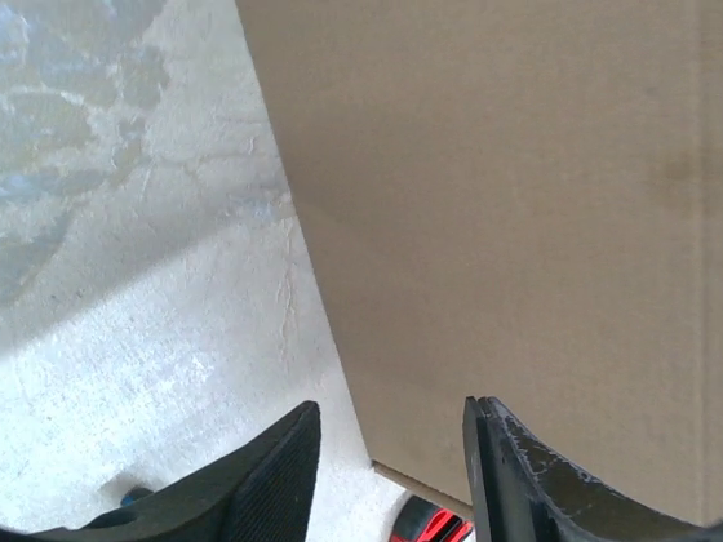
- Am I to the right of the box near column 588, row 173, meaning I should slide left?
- no
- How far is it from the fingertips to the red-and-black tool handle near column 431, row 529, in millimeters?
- 169 millimeters
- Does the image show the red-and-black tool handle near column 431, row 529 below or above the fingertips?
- below
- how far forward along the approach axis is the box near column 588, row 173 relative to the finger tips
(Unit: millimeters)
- 30 millimeters
